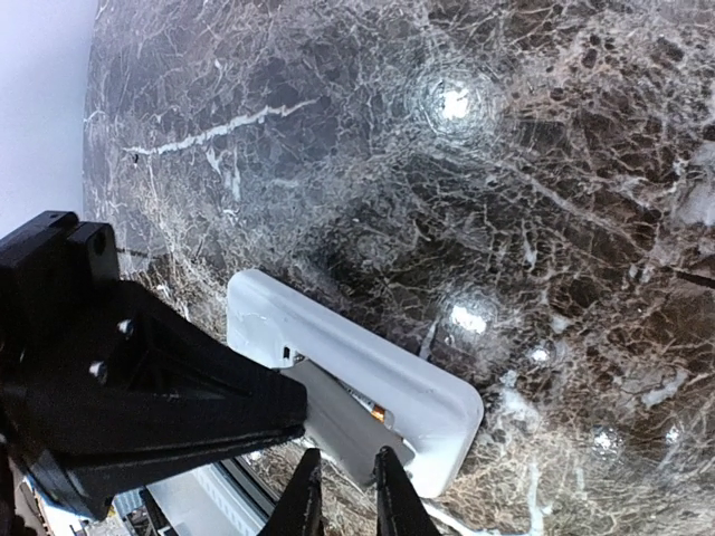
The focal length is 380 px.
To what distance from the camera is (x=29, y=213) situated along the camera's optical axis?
19.13 inches

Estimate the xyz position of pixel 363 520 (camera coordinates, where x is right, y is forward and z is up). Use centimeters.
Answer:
(0.3, 6.1, -4.7)

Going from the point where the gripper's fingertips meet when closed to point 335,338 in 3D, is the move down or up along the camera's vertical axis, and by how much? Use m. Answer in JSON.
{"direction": "up", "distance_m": 0.027}

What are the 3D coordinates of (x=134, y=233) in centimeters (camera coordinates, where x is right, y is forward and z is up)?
(-20.3, 32.6, 3.3)

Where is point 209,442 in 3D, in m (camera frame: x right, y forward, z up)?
(-0.039, 0.095, -0.049)

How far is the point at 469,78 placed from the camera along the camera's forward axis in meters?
0.100

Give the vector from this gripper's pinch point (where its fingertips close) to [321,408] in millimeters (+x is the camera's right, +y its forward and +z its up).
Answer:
(-9, 23, 7)

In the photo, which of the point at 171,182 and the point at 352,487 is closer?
the point at 352,487

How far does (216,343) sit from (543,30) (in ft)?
0.453

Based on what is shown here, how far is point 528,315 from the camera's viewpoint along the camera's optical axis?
0.102 metres

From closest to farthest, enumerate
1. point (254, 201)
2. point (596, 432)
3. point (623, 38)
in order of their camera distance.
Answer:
point (623, 38)
point (596, 432)
point (254, 201)

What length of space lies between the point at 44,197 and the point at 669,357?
2.424ft

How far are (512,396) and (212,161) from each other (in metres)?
0.189

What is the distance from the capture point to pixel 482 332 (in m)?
0.114

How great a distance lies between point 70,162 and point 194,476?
0.519 metres

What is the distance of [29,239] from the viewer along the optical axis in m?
0.087

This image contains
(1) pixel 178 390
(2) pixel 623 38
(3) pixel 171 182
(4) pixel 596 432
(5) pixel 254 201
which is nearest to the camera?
(2) pixel 623 38

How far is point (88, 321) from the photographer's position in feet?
0.334

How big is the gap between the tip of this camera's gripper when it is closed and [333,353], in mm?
46

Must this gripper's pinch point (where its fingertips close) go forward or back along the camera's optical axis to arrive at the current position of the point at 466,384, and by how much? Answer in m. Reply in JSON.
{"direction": "forward", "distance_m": 0.024}

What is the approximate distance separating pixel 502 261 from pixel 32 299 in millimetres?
136

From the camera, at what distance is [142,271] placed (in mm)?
327

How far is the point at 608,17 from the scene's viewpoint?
69mm

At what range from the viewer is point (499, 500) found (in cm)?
11.7

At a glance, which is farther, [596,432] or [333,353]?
[333,353]

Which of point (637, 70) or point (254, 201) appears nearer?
point (637, 70)

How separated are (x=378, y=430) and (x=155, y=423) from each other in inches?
2.59
